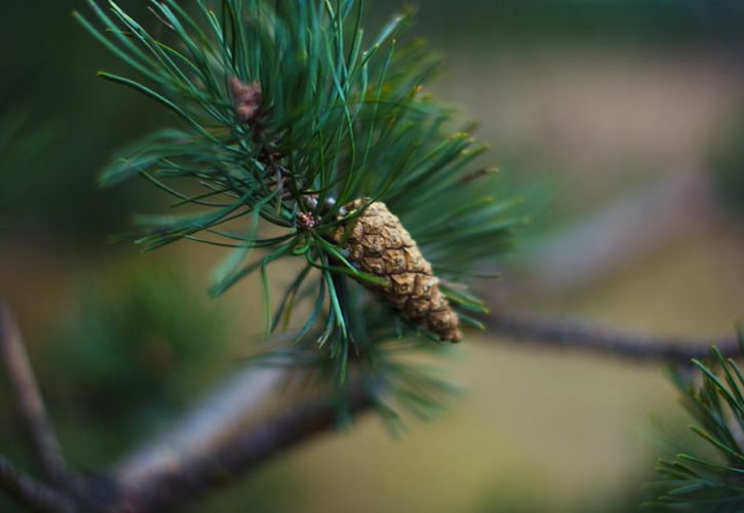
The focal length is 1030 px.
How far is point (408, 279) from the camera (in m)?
0.254
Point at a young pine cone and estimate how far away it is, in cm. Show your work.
Position in the image: (396, 268)
Edges: (346, 205), (457, 341)
Apparent size = √((457 - 346)² + (341 - 205)²) = 176 px
True size ≈ 4.3 cm
Depth = focal length × true size / apparent size = 1030 × 4.3 / 176 = 25.2 cm
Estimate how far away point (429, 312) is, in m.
0.262
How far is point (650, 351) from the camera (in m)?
0.320
